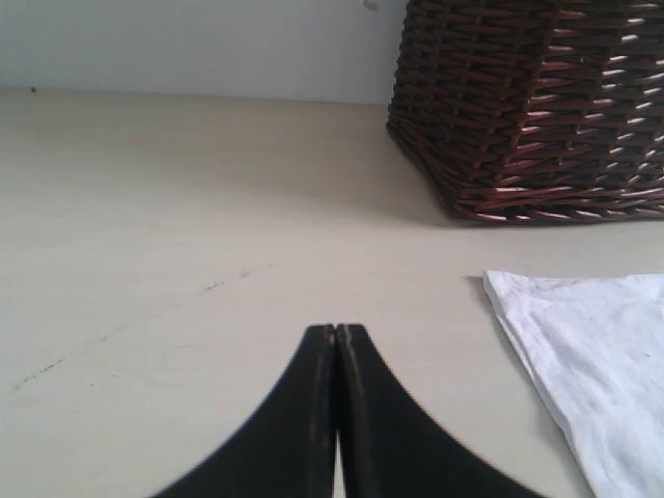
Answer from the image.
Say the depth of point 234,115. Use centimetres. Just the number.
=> 60.4
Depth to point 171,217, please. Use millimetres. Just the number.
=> 432
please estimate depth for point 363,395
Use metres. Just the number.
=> 0.084
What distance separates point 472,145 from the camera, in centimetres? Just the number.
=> 43.1
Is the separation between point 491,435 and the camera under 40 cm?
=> yes
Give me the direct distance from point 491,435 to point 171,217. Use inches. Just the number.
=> 11.5
